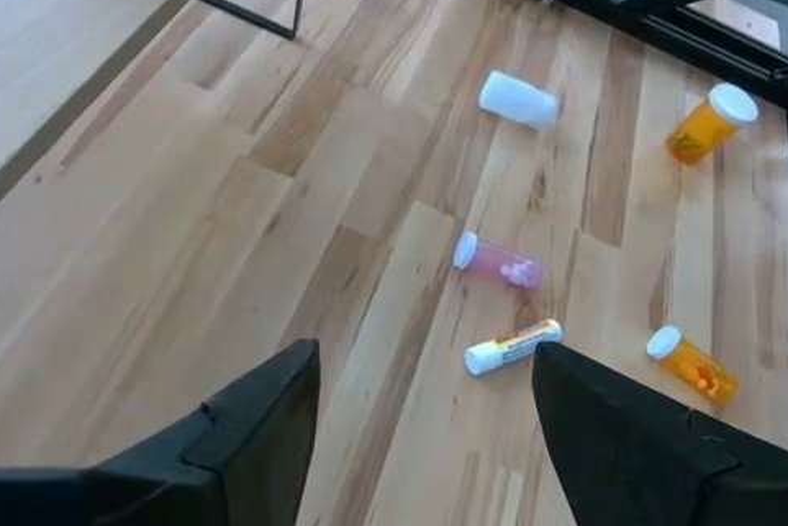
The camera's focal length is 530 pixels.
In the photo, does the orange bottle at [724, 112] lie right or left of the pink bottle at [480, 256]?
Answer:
right
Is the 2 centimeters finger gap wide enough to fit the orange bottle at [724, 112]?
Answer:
no
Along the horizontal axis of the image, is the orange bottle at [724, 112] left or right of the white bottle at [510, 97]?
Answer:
right
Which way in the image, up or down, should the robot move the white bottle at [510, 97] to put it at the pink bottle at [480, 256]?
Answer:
down
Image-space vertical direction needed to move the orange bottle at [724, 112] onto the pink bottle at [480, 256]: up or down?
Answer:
down
